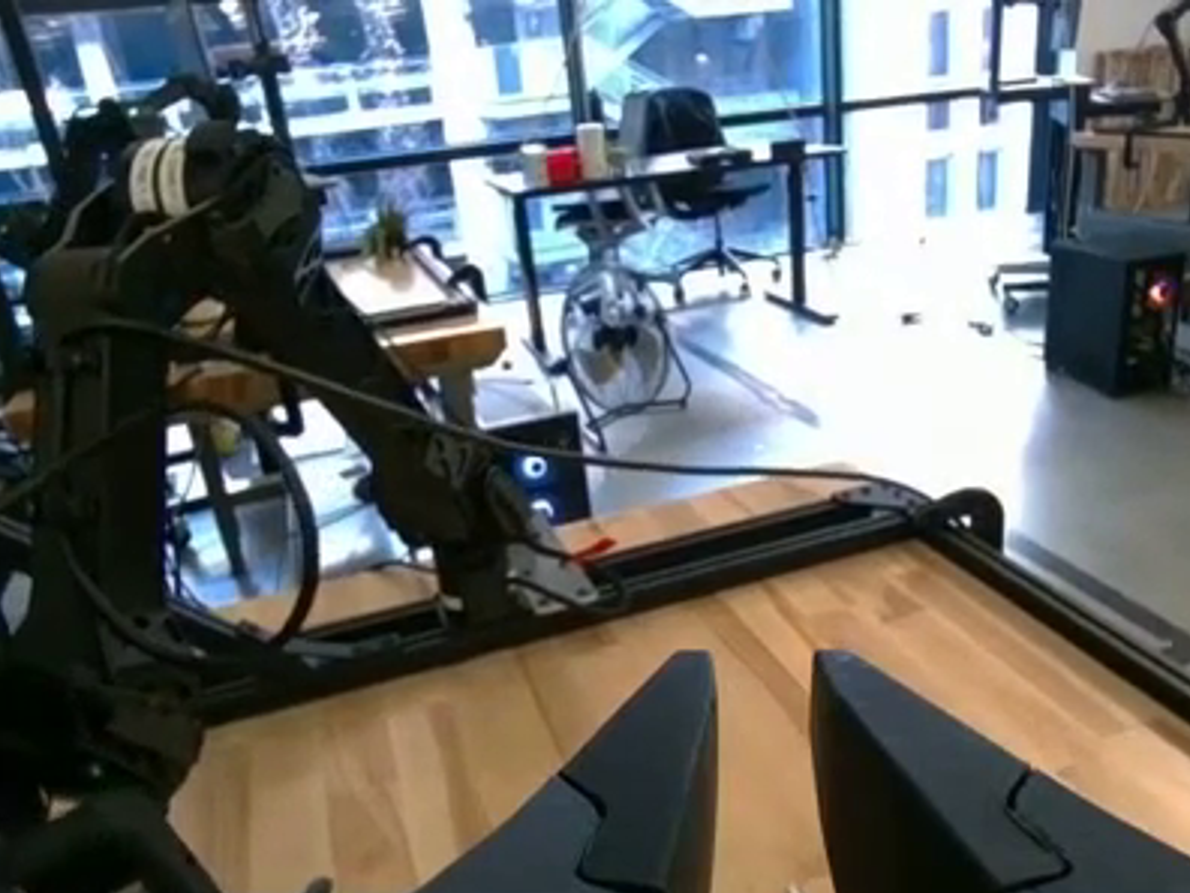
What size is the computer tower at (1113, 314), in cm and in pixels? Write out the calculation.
Real size: about 52.1 cm
Opposite edges: (1110, 395), (1117, 242)
Size in pixels = sqrt((1117 - 1110)^2 + (395 - 242)^2) = 153 px
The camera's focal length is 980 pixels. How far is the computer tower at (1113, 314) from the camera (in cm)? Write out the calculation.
Depth = focal length * real size / size in pixels = 980 * 52.1 / 153 = 333.7 cm
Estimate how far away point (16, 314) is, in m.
1.55
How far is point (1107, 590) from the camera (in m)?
2.31
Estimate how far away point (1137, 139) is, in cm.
334.0
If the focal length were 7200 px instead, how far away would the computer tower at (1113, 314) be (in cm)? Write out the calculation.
Depth = focal length * real size / size in pixels = 7200 * 52.1 / 153 = 2451.8 cm
